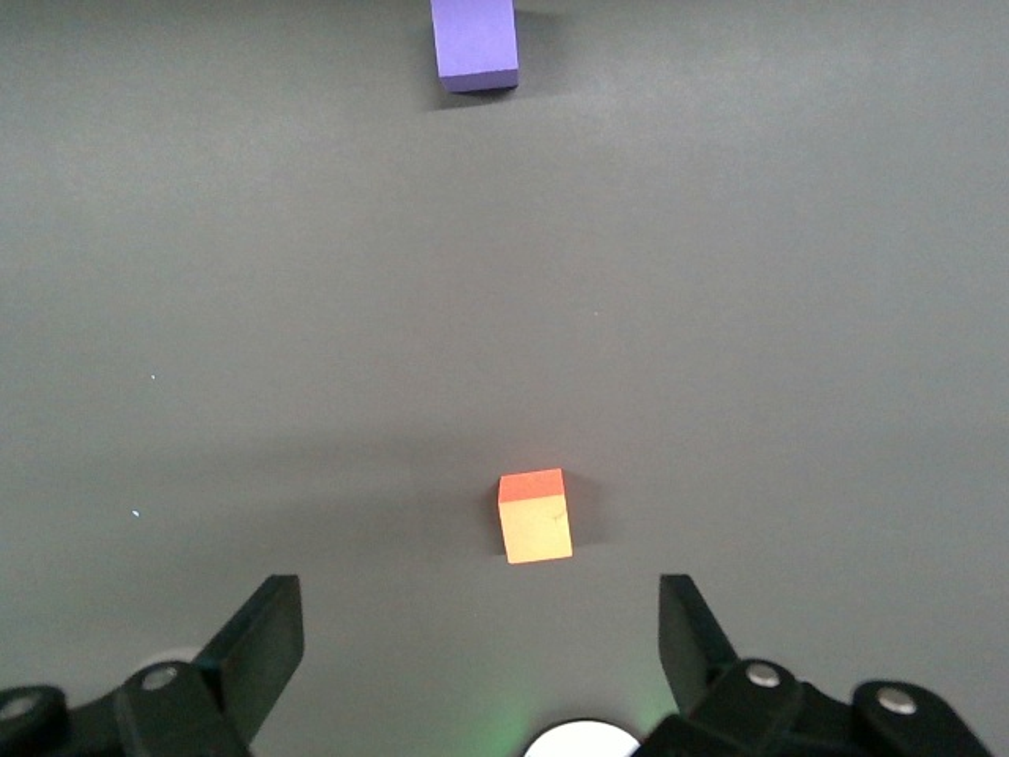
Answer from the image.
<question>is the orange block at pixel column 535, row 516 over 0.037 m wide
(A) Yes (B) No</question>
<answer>(A)</answer>
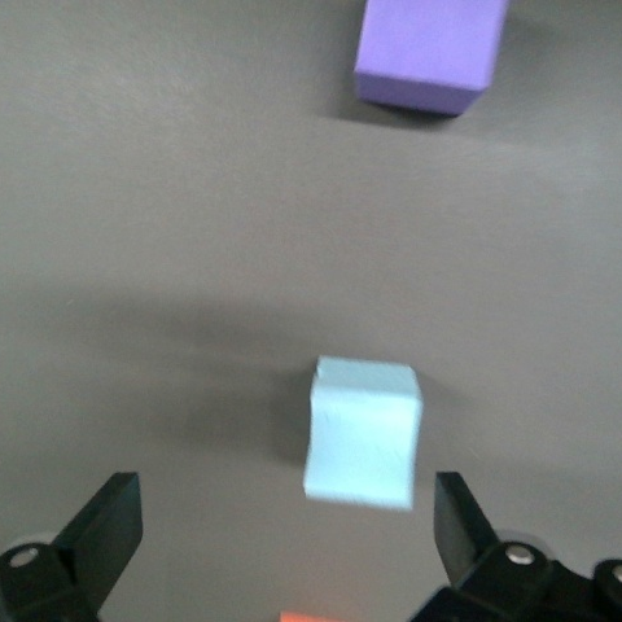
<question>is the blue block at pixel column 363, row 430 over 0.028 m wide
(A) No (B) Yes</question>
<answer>(B)</answer>
